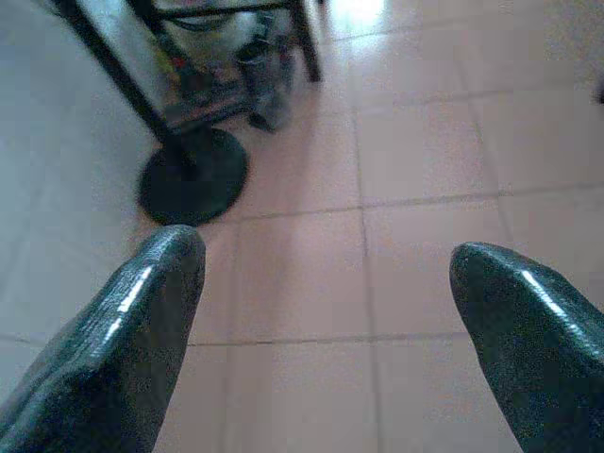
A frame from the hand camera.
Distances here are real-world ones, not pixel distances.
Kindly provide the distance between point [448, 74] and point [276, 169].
approximately 520 mm

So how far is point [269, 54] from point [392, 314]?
approximately 662 mm

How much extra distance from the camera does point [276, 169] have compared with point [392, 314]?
approximately 205 mm

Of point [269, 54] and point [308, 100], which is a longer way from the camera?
point [308, 100]

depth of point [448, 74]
approximately 1014 mm

